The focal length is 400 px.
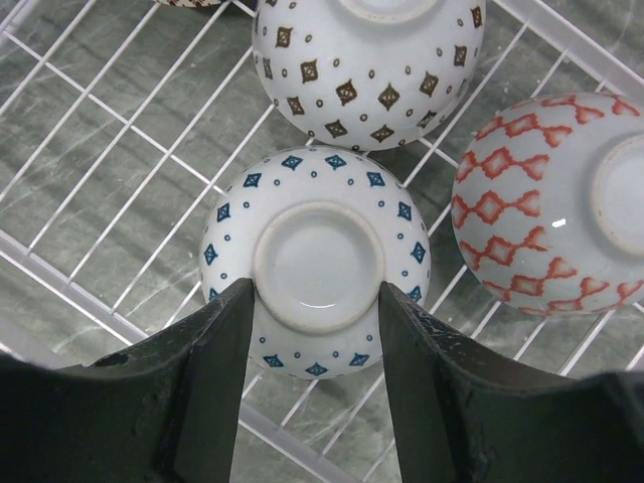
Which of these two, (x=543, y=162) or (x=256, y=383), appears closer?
(x=543, y=162)

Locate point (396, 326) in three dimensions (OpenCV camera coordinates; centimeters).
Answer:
(2.0, 2.2, 10.5)

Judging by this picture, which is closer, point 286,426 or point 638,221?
point 638,221

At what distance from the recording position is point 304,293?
0.15 meters

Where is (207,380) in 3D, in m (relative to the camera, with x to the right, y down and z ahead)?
(-0.027, 0.032, 0.093)

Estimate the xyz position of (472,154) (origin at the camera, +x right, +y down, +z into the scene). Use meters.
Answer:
(0.076, -0.045, 0.196)

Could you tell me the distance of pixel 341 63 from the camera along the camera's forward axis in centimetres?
15.8

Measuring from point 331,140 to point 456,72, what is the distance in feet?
0.20

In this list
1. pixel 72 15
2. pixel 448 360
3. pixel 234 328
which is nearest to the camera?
pixel 448 360

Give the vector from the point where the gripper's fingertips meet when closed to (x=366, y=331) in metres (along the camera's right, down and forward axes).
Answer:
(0.017, 0.016, 0.006)

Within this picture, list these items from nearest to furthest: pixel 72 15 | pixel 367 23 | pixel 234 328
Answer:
pixel 234 328 → pixel 367 23 → pixel 72 15

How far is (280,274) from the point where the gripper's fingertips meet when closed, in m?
0.02

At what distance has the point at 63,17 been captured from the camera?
0.24 m

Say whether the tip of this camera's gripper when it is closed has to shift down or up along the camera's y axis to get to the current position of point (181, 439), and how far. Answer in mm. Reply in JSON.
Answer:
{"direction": "down", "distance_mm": 20}

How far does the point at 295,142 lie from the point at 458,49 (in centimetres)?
11.3

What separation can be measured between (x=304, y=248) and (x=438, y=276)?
12.8 cm

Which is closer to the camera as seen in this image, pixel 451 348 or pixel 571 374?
pixel 451 348

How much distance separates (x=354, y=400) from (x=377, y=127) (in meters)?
0.17

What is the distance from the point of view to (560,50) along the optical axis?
0.834 feet

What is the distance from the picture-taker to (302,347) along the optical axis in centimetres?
15.6

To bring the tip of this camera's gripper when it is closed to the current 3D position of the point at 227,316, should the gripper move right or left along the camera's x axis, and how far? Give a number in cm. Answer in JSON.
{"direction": "left", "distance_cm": 2.7}

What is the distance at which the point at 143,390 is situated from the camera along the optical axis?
62mm

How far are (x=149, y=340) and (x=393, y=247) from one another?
0.326 feet

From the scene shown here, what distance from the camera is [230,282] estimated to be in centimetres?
16.0

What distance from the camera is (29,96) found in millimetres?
242

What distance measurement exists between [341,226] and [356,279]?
0.069 feet

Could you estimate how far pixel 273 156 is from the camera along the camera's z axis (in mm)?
174
